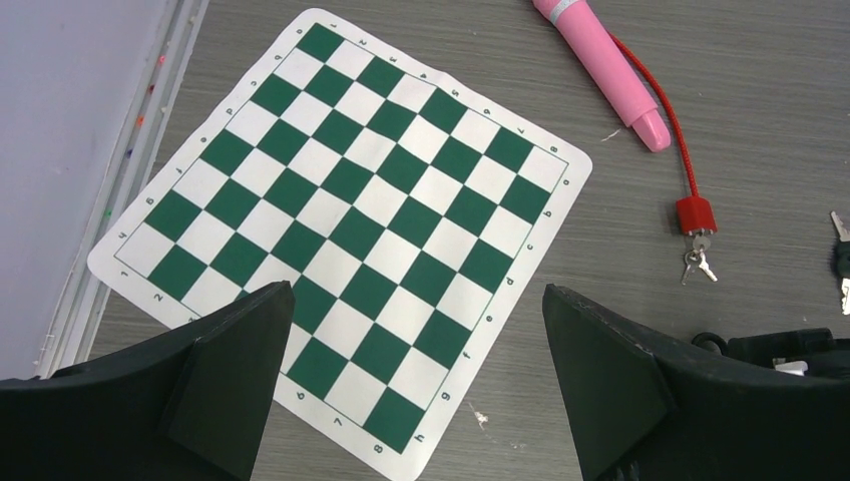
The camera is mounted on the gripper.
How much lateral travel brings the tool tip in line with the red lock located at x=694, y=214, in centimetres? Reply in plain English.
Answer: Compared with the fingertips, the red lock located at x=694, y=214 sits off to the side by 23.9 centimetres to the right.
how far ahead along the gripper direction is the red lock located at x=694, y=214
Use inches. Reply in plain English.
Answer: The forward distance from the fingertips along the gripper's pointing direction to the red lock located at x=694, y=214 is 7.0 inches.
